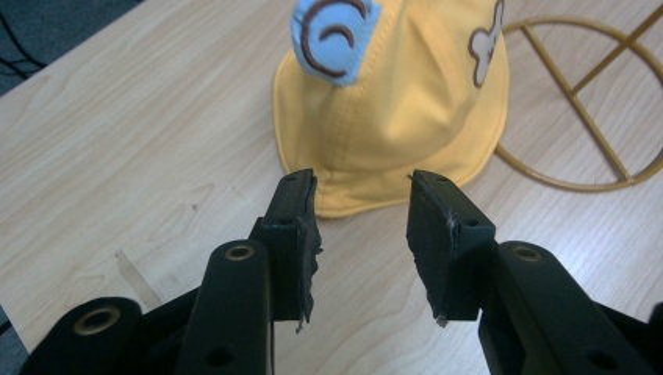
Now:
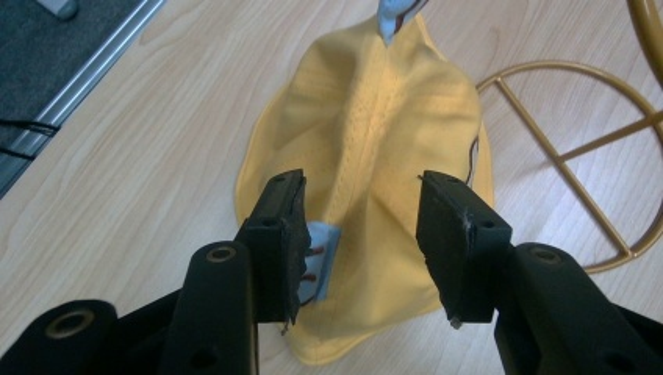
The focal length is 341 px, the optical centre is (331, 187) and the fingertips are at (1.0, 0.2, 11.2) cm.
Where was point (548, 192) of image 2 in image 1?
[558, 120]
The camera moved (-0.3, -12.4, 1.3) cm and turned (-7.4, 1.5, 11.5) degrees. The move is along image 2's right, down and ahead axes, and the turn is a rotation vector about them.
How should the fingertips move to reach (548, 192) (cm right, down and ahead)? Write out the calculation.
Match in image 1: (558, 120)
Lens distortion: small
With the camera's turn undone = (558, 120) rotated by (7.4, -1.5, -11.5) degrees = (532, 30)
Disparity in y = 30 - 192 = -162 px
Pixels from centre = 30 - 187 = -157 px
Depth = (focal length × move down - pixels from centre × move ahead) / disparity = (341 × (-12.4) - (-157) × 1.3) / (-162) = (-4228.4 - (-204.1)) / (-162) = -4024.3 / (-162) = 24.8 cm
Right of the camera ≈ 15.9 cm
Down from the camera ≈ 0.4 cm
Offset = (right, down, depth) - fingertips = (15.9, 0.4, 24.8) - (1.0, 0.2, 11.2) = (14.9, 0.2, 13.6) cm
Between the fingers? no
